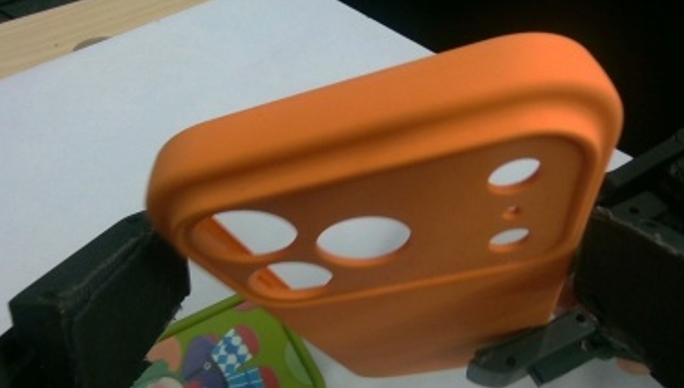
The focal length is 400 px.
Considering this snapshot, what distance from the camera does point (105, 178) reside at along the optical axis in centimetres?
26.0

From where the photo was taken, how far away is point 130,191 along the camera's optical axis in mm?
258

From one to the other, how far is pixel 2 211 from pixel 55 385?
9.15 inches

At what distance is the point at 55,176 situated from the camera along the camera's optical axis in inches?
9.94

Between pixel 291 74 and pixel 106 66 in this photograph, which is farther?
pixel 291 74

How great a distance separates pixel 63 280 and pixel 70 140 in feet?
0.851

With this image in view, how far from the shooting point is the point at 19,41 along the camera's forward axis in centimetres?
34.9

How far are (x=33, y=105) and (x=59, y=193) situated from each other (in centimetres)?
8.6

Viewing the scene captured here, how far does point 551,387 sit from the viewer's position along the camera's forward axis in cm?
24.2

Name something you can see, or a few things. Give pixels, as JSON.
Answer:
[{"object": "orange phone case", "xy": [397, 275]}]

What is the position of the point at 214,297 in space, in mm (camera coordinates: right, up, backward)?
(-73, -59, -228)

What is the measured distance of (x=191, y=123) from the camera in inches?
12.01

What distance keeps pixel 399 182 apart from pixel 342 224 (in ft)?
0.727

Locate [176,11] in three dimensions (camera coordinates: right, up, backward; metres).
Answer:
(-0.178, 0.196, -0.425)

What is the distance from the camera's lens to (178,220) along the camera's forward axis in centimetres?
6.6

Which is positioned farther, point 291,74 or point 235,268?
point 291,74

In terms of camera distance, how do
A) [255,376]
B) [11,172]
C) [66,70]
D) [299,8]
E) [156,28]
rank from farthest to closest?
[299,8] → [156,28] → [66,70] → [11,172] → [255,376]

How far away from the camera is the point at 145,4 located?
42.2 centimetres
